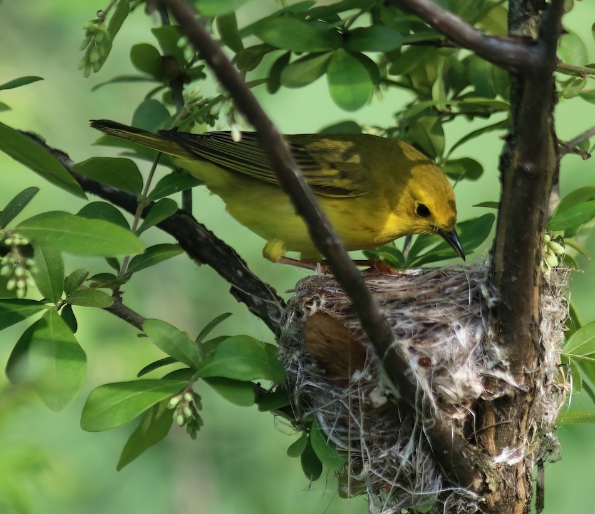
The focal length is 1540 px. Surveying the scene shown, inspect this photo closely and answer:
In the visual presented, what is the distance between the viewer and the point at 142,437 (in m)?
4.73

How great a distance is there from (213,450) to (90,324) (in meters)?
1.44

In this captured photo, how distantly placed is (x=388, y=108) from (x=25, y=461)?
9148 millimetres

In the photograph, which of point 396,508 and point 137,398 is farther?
point 396,508

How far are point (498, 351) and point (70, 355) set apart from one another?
1402 mm

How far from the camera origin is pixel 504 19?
22.0 feet

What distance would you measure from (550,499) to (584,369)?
3207 mm

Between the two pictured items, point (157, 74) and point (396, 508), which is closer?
point (396, 508)

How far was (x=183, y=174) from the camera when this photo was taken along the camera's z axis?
5.91 metres

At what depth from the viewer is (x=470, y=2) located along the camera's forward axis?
4.99 meters

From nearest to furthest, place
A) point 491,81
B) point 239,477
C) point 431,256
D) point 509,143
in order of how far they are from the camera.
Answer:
point 509,143, point 491,81, point 431,256, point 239,477

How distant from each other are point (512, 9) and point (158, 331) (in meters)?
1.47

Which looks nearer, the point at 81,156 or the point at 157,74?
the point at 157,74

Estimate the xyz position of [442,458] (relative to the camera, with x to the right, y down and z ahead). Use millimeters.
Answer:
(453, 629, 4798)

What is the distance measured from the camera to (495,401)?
4992 millimetres

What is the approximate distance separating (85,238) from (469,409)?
182 centimetres

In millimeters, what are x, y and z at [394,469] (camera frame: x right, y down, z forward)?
(330, 725, 5245)

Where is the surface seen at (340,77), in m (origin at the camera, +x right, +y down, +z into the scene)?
(0.13, -0.54, 4.60)

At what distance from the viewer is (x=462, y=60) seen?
6622mm

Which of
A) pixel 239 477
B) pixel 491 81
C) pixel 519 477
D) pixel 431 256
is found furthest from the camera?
pixel 239 477

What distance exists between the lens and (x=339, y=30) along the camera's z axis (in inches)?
192

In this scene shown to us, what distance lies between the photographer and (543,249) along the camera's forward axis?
4.33 m

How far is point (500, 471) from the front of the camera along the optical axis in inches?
192
